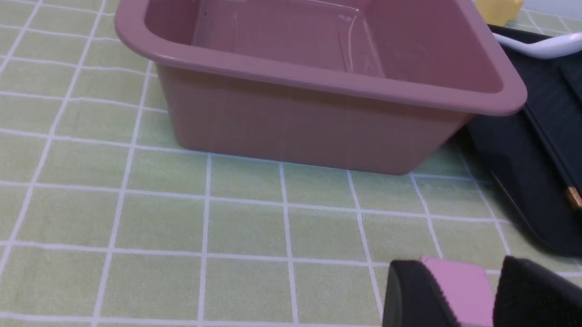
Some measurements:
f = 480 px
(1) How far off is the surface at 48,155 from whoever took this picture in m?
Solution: 0.281 metres
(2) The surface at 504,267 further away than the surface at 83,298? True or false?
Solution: False
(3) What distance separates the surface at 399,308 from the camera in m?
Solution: 0.097 metres
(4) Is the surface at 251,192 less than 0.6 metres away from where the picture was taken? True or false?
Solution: True
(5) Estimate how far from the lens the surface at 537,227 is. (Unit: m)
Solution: 0.318 metres
